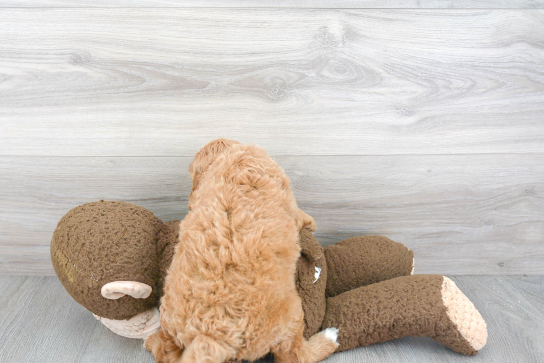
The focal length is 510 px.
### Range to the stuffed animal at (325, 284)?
Roughly 0.696 m.

